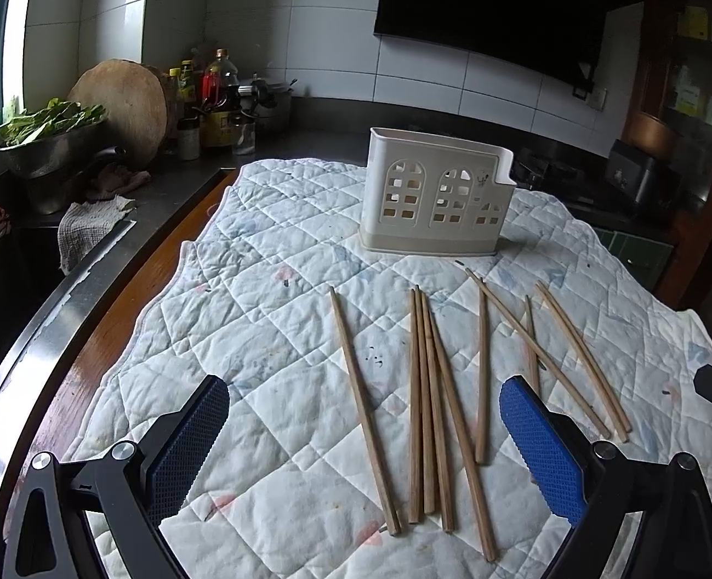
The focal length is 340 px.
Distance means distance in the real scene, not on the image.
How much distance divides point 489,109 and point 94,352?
140.7 cm

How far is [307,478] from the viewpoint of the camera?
19.5 centimetres

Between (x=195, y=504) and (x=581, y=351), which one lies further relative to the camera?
(x=581, y=351)

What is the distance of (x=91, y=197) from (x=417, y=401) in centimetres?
75.0

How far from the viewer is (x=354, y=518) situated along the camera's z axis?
17.5 cm

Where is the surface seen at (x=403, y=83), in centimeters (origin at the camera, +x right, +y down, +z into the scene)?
(17.3, -76.6, 108.1)

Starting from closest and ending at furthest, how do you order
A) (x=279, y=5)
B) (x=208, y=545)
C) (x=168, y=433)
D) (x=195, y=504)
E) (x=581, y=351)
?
(x=168, y=433), (x=208, y=545), (x=195, y=504), (x=581, y=351), (x=279, y=5)

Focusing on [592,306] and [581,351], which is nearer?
[581,351]

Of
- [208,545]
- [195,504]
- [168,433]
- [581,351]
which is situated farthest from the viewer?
[581,351]

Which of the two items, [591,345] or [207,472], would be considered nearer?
[207,472]

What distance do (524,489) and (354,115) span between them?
123.4 cm

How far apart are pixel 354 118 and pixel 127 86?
818 millimetres

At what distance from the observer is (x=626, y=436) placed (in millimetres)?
212

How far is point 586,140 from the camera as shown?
1.162 m

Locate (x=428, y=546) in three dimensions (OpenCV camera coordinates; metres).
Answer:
(0.043, 0.157, 0.159)

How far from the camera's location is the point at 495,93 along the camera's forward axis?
108.5cm

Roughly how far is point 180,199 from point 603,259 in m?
0.807

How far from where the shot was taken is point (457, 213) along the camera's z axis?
0.404 m

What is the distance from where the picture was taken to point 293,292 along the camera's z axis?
34.8 cm

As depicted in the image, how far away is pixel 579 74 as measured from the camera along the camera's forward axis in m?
0.934

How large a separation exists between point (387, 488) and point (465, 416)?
0.088m

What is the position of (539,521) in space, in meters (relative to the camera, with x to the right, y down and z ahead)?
(0.125, 0.161, 0.167)

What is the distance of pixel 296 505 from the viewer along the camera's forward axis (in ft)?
0.585
